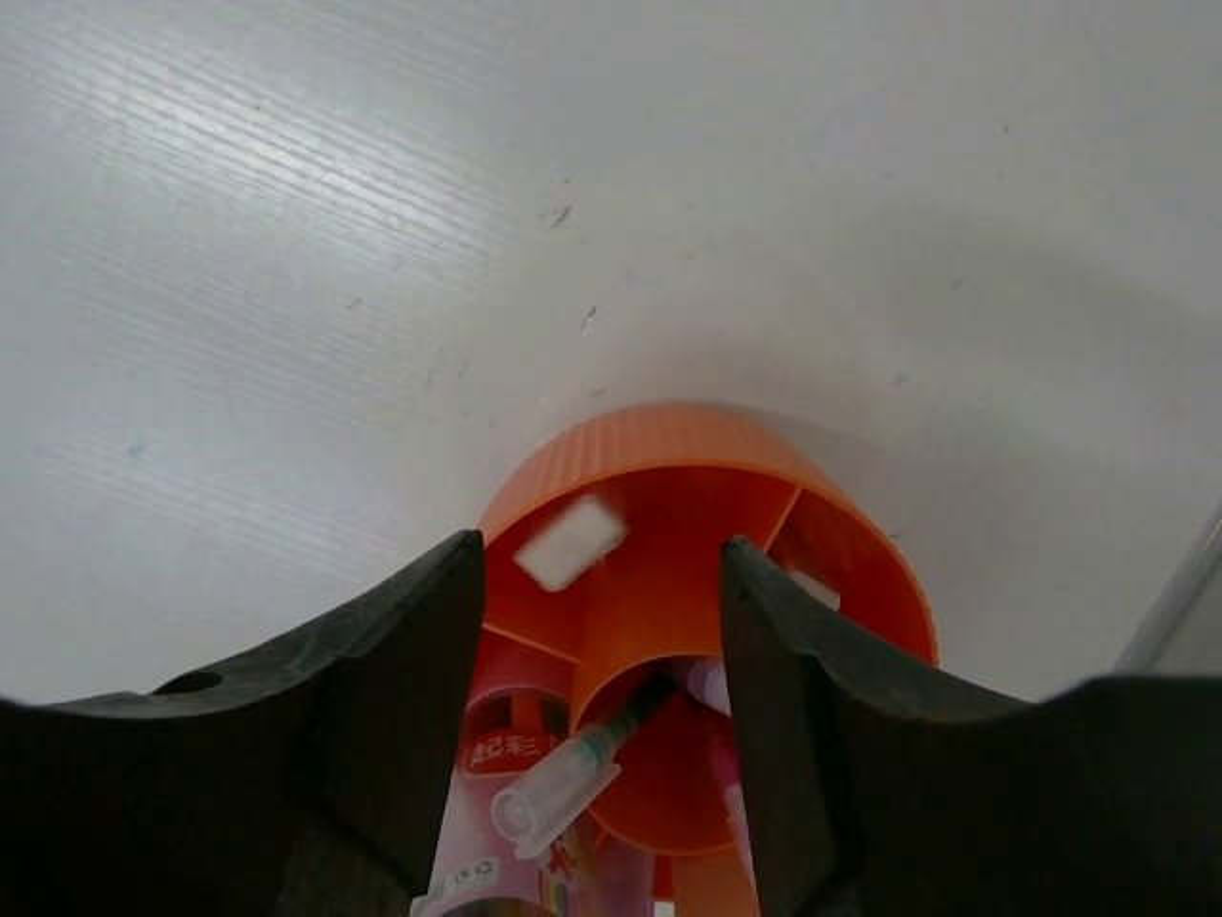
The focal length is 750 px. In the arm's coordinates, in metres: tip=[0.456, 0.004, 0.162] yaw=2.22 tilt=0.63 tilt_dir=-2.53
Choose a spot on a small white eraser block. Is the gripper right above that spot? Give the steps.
Small white eraser block: at (587, 530)
Going straight down, the gripper lands at: (601, 472)
Offset right in the image ≈ -0.005 m
Offset up in the image ≈ -0.018 m
Image right, in the arm's axes = (cos(yaw), sin(yaw)) = (cos(2.22), sin(2.22)) = (-0.605, 0.797)
Image up, in the arm's axes = (-sin(yaw), cos(yaw)) = (-0.797, -0.605)
Move = offset right × image right + offset up × image up = -0.005 × (-0.605, 0.797) + (-0.018) × (-0.797, -0.605) = (0.017, 0.007) m
Goal = tip + move = (0.456, 0.004) + (0.017, 0.007) = (0.473, 0.011) m
Distance to move = √(0.017² + 0.007²) = 0.018 m
Lined up (within 0.02 m)? 0.018 < 0.02, so yes
